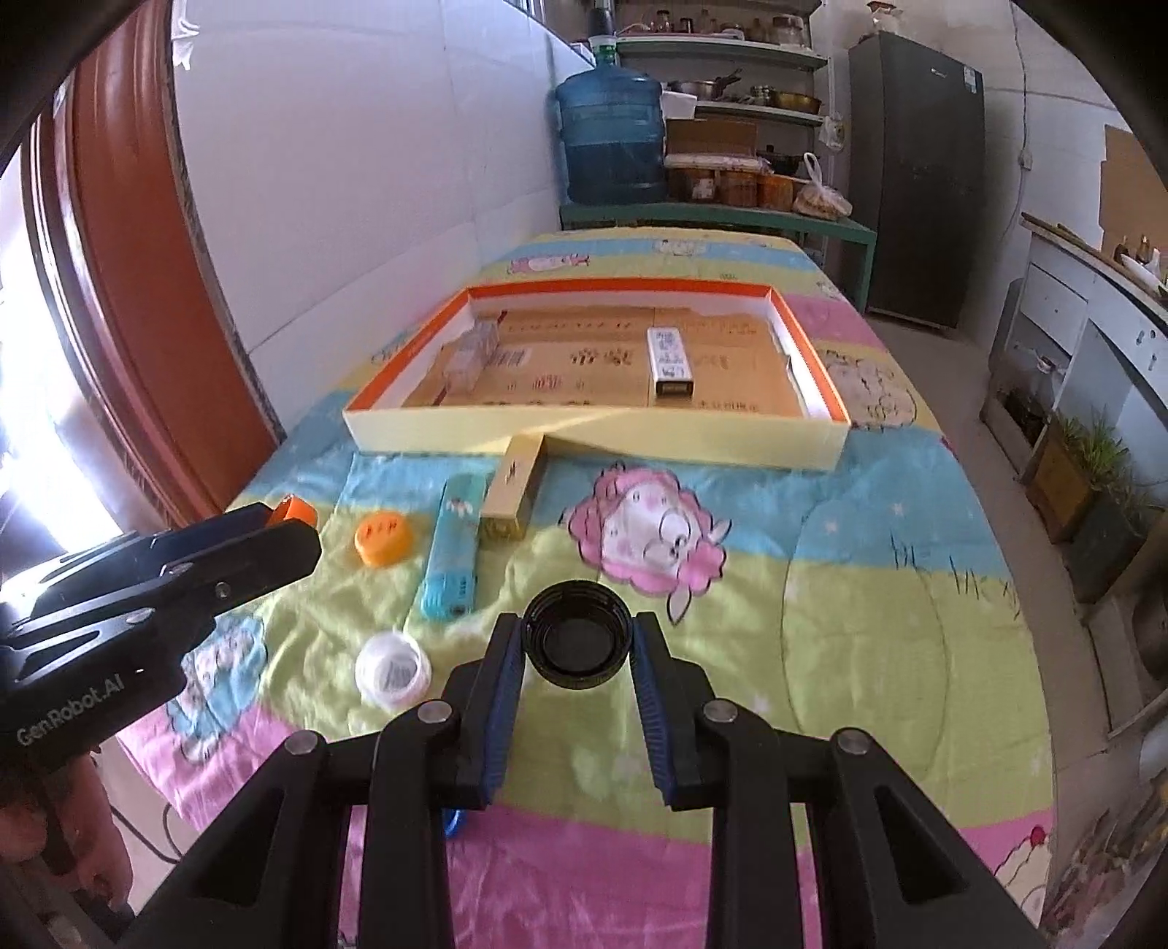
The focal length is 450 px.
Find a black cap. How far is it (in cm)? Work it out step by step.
Location: (577, 627)
Edge pixels: (577, 580), (577, 689)
Apparent span = 689 - 580 = 109 px
Actual span: about 3.1 cm
Depth = focal length * actual span / apparent span = 450 * 3.1 / 109 = 12.8 cm
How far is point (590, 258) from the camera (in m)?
0.559
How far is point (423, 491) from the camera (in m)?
0.240
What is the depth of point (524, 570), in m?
0.194
